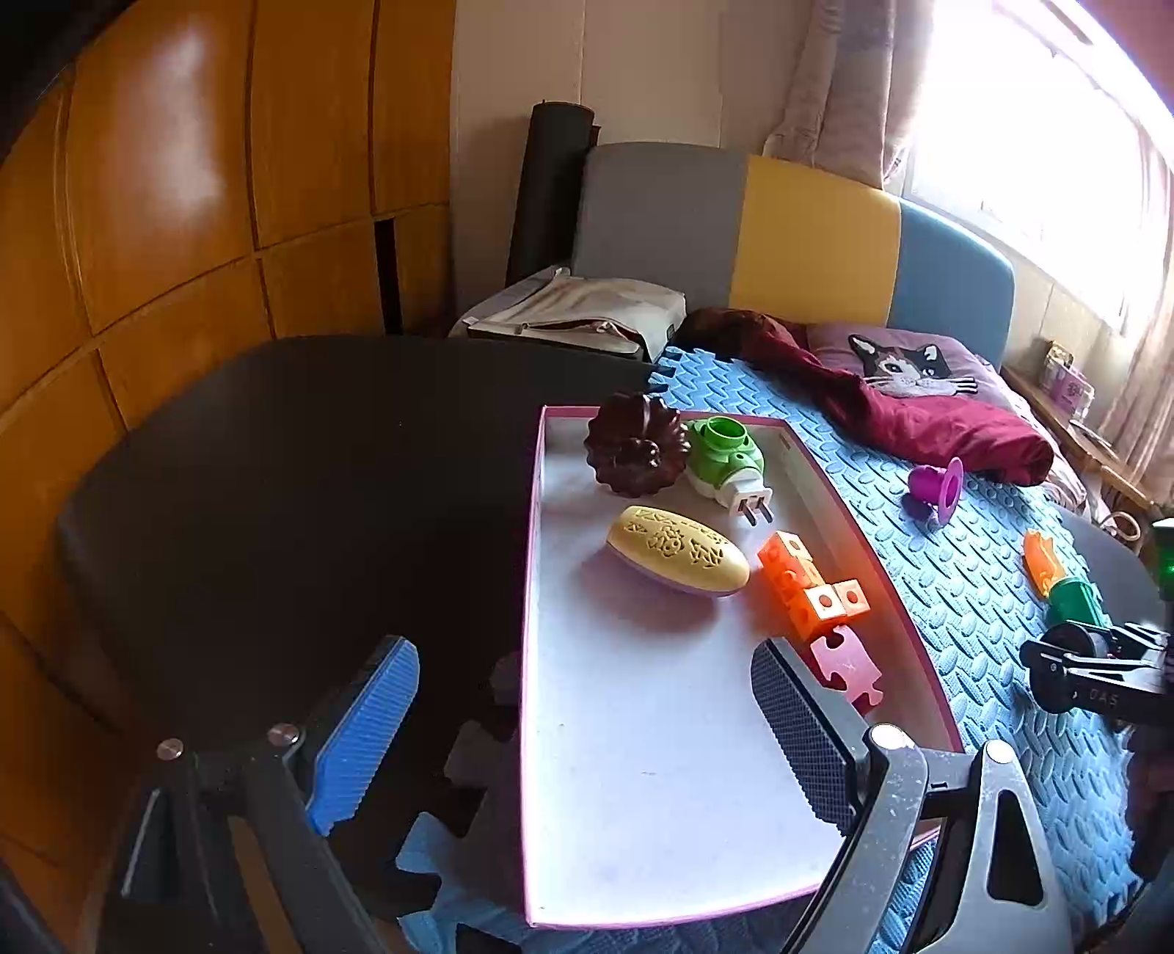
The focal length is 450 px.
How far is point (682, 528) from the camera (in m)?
0.222
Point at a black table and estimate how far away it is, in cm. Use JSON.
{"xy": [294, 478], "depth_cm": 31.8}
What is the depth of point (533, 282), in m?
0.837
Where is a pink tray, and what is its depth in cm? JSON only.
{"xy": [533, 588], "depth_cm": 19.8}
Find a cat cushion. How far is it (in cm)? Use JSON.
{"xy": [910, 368], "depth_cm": 64.4}
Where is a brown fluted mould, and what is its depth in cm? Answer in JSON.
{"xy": [635, 452], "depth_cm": 24.0}
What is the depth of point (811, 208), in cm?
72.7
